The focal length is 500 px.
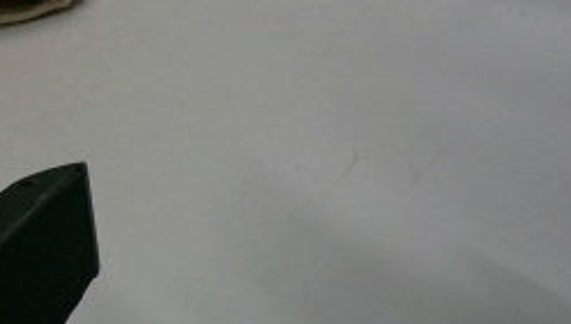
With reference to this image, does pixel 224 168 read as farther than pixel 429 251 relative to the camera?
Yes

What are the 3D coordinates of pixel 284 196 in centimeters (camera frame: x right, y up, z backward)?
(0.0, -1.0, -14.9)

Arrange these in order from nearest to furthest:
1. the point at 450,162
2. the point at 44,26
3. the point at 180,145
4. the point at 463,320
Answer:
the point at 463,320 < the point at 450,162 < the point at 180,145 < the point at 44,26

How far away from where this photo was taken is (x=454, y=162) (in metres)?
0.143

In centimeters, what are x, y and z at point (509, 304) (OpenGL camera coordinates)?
(5.3, -3.4, -12.0)

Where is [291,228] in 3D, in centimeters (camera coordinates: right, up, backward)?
(0.2, -1.9, -14.3)

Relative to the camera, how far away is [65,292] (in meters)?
0.082

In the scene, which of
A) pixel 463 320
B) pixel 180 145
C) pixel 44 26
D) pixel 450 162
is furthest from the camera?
pixel 44 26

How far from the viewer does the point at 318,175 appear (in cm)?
15.0

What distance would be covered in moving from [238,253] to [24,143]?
3.89 inches

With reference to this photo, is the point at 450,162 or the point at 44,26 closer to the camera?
the point at 450,162

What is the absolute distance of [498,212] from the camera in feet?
0.435

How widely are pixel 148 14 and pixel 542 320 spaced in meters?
0.183

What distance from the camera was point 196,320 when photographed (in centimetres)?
13.3

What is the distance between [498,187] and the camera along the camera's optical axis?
5.38 inches

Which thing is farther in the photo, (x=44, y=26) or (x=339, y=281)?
(x=44, y=26)

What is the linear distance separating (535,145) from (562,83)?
0.083 ft

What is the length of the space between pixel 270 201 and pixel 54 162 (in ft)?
0.269

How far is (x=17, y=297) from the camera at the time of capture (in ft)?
0.230

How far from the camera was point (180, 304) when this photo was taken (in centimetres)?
13.7

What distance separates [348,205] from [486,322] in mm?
46

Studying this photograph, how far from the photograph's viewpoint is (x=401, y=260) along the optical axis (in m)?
0.131
